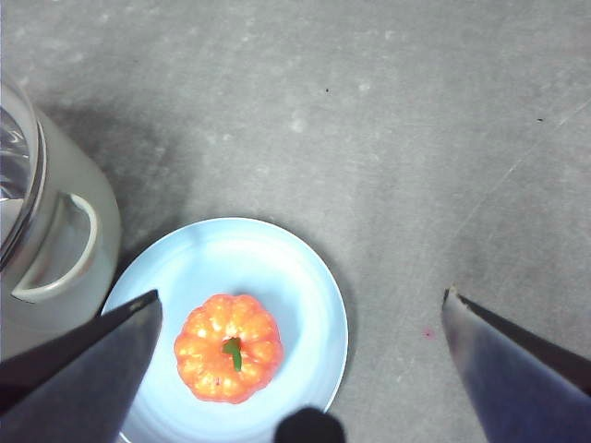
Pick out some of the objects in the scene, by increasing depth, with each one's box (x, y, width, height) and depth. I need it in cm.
1. gray pot: [0, 75, 121, 283]; 27.2 cm
2. orange pumpkin: [175, 294, 108, 109]; 29.0 cm
3. light blue plate: [104, 218, 243, 225]; 37.3 cm

